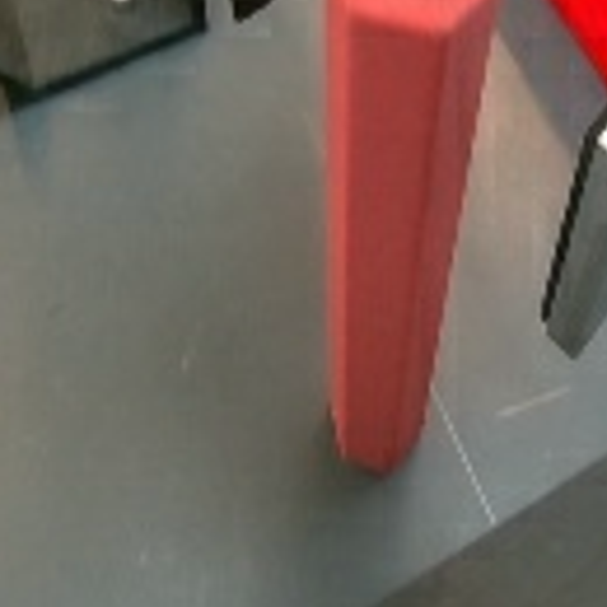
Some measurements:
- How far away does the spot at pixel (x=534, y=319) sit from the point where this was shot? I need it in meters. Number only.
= 0.268
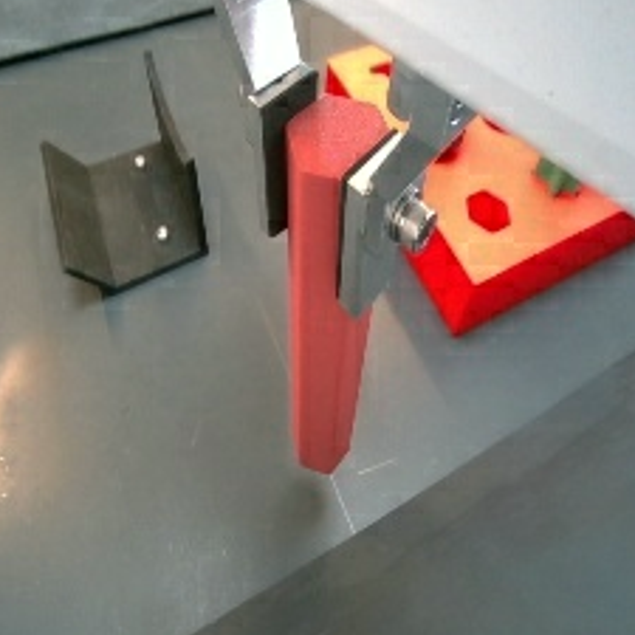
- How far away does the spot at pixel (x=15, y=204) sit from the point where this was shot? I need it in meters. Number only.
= 0.385
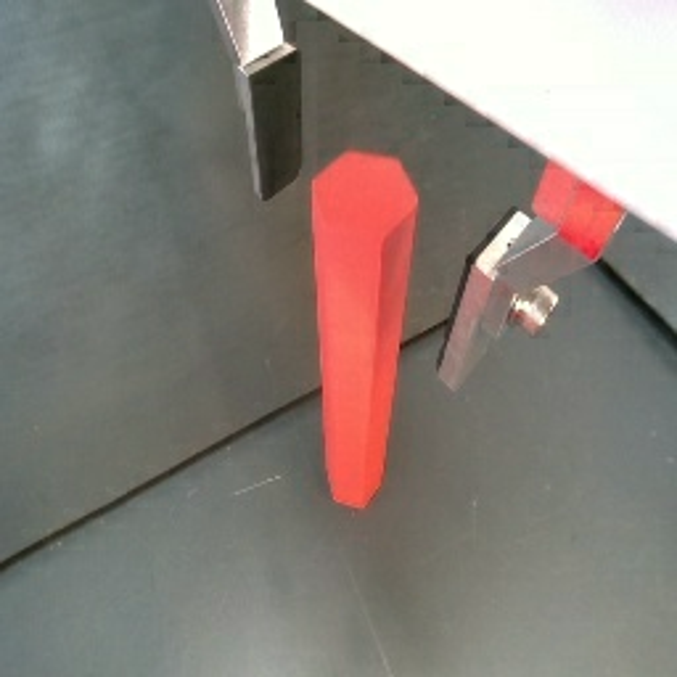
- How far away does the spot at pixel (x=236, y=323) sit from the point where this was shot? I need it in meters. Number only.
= 0.244
